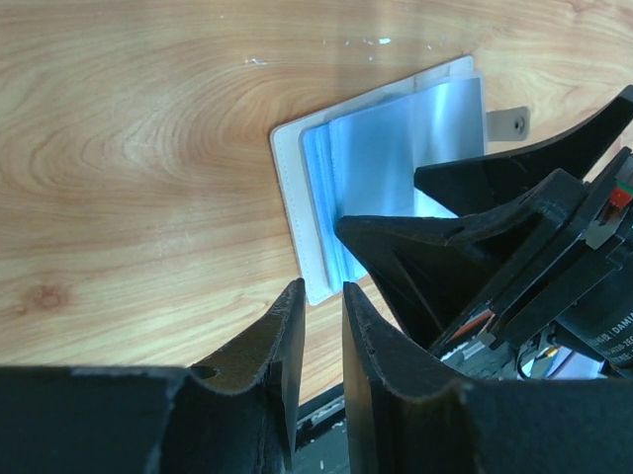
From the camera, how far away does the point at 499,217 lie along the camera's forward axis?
146 mm

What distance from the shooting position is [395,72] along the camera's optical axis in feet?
0.78

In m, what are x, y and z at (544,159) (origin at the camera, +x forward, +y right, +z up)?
(0.207, 0.112, 0.038)

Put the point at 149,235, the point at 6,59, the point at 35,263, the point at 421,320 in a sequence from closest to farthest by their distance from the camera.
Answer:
1. the point at 6,59
2. the point at 35,263
3. the point at 149,235
4. the point at 421,320

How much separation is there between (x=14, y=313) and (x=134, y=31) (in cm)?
10.9

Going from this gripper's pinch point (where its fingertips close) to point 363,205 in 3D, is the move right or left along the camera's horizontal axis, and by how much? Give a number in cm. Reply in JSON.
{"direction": "right", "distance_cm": 2.5}

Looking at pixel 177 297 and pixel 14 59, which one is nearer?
pixel 14 59

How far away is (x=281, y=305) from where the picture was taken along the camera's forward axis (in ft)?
0.39

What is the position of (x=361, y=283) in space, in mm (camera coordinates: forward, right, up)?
(268, 28, -30)

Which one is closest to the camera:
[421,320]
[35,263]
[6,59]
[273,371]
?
[273,371]

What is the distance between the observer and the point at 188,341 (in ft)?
0.66

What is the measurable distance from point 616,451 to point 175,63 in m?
0.17

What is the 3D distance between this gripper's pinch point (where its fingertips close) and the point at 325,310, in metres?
0.11

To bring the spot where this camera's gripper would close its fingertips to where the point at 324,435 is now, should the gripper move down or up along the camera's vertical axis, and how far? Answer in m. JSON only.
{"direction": "down", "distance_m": 0.119}

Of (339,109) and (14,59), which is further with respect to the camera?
(339,109)

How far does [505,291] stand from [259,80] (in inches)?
5.24

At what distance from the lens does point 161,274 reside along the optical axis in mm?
185

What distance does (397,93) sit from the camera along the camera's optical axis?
240 millimetres

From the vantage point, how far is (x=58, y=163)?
149 millimetres

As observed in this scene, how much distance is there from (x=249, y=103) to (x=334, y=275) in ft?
0.35

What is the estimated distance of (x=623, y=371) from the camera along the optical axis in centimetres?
16.0

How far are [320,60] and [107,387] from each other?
0.646 ft

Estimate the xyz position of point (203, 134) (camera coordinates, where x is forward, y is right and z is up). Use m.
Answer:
(0.179, -0.047, 0.042)

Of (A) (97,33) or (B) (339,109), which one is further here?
(B) (339,109)

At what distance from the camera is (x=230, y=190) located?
194 mm

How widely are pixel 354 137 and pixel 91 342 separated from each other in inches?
6.15

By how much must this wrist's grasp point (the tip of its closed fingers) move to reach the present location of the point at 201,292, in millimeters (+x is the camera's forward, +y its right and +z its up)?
(50, -56, -7)
